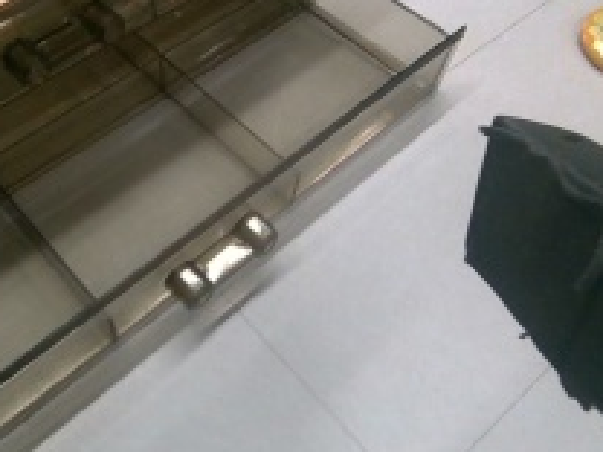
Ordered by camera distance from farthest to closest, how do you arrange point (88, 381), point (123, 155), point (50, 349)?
point (123, 155) → point (88, 381) → point (50, 349)

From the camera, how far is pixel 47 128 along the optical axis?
209mm

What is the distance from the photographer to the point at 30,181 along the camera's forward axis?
0.647ft

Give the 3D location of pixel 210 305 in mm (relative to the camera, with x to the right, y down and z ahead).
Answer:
(-27, 23, 184)

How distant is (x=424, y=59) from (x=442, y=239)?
0.187ft

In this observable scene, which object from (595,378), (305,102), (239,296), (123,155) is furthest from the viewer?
(305,102)

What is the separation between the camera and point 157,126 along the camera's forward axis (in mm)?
216

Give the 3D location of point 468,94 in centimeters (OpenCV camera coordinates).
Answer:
(5.9, -4.9, 24.4)

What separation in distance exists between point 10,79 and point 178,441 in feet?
0.35

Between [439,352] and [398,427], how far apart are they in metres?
0.03

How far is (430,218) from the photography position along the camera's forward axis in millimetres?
211

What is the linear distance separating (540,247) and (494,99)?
0.17 metres

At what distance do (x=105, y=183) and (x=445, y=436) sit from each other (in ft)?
0.41

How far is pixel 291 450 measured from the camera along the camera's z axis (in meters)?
0.17

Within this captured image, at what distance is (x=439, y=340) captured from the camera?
189 millimetres

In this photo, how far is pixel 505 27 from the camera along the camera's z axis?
26.7 centimetres

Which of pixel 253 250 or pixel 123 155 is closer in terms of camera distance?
pixel 253 250

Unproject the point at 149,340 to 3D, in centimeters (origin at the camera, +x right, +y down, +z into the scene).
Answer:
(-4.4, 3.3, 17.6)

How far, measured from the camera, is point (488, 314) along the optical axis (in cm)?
19.6

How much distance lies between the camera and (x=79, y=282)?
0.590 feet

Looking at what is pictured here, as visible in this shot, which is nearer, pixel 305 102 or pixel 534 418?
pixel 534 418

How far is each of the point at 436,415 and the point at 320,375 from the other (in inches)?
1.24

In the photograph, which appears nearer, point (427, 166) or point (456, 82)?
point (427, 166)
